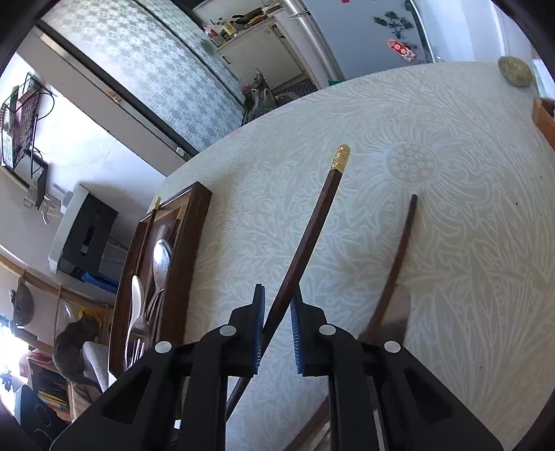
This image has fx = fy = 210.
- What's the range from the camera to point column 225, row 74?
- It's roughly 54.9 in from the lens.
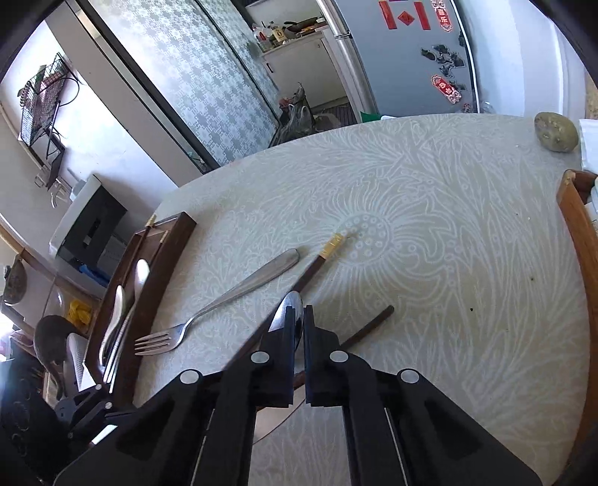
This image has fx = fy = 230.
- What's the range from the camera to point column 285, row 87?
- It's roughly 63.6 in from the lens.
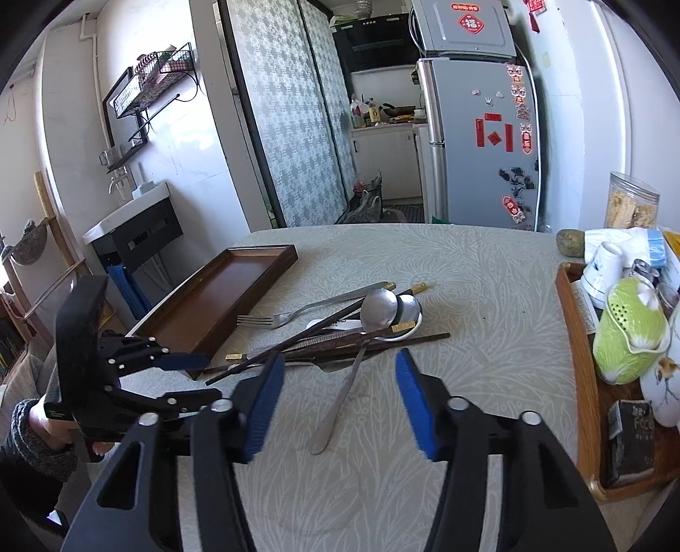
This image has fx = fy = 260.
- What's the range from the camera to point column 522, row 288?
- It's roughly 10.8 in from the lens.
